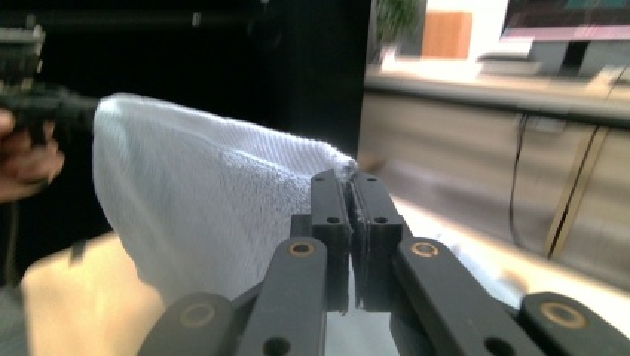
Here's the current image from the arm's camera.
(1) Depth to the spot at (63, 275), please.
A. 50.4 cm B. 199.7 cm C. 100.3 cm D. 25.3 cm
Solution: A
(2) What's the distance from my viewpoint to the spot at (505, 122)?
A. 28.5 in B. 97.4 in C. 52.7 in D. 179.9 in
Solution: C
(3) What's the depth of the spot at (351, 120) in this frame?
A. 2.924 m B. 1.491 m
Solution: B
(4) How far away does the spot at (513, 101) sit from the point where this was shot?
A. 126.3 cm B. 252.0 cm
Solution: A
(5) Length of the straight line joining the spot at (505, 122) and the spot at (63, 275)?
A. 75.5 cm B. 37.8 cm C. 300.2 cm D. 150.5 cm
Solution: D
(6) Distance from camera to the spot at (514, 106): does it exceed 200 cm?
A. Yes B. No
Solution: B
